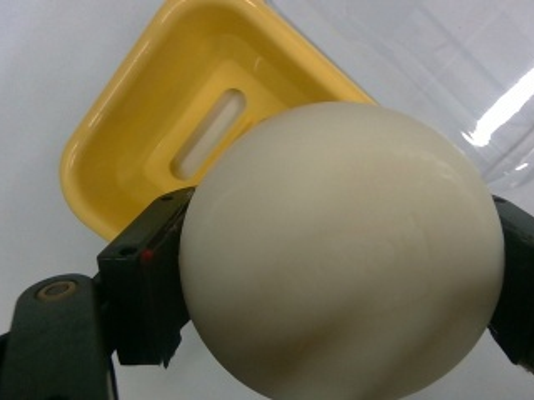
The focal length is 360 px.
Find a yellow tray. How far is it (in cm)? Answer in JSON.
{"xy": [221, 67], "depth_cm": 13.2}
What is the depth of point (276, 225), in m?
0.067
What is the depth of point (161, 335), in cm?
7.2
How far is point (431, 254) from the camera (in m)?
0.068
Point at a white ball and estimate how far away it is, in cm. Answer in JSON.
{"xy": [341, 239], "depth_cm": 6.7}
